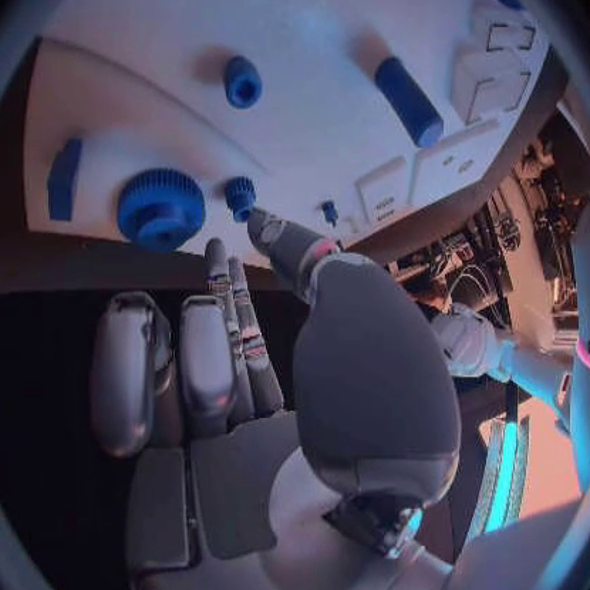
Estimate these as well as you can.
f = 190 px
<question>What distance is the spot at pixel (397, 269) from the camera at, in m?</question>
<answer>1.503</answer>
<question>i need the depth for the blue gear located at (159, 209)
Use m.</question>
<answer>0.096</answer>
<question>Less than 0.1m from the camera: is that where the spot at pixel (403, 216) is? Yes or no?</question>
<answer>No</answer>
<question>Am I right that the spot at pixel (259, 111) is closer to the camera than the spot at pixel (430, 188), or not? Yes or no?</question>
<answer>Yes</answer>
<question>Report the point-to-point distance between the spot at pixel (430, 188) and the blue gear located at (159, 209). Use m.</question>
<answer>0.296</answer>
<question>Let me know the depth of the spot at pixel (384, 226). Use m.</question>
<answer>0.304</answer>
